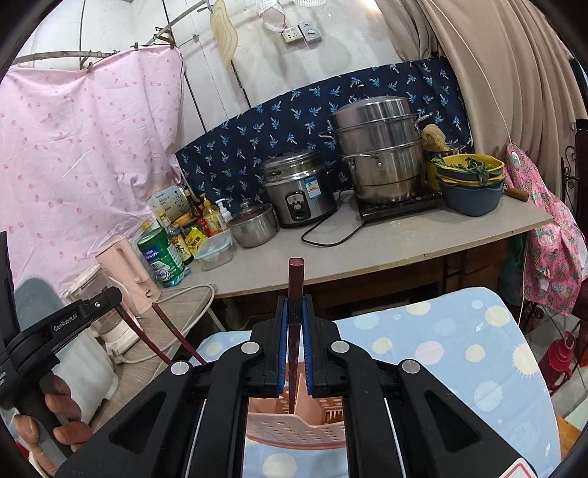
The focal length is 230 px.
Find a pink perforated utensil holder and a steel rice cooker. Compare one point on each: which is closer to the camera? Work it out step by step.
Pink perforated utensil holder: pixel (307, 428), depth ≈ 17.8 cm
Steel rice cooker: pixel (297, 183), depth ≈ 75.7 cm
Comparison: 17.8 < 75.7
Closer: pink perforated utensil holder
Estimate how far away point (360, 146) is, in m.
0.594
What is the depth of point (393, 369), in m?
0.067
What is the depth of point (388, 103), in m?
0.501
